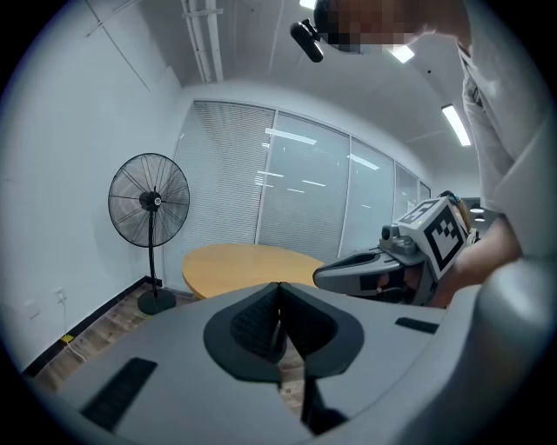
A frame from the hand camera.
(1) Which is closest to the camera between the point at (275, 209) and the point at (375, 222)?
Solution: point at (275, 209)
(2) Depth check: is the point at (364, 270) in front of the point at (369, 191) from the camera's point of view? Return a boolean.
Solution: True
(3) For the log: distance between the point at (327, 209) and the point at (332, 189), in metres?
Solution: 0.27
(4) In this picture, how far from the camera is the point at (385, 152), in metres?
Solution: 1.77
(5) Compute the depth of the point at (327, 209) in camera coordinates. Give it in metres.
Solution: 1.61
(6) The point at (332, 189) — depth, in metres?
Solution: 1.61
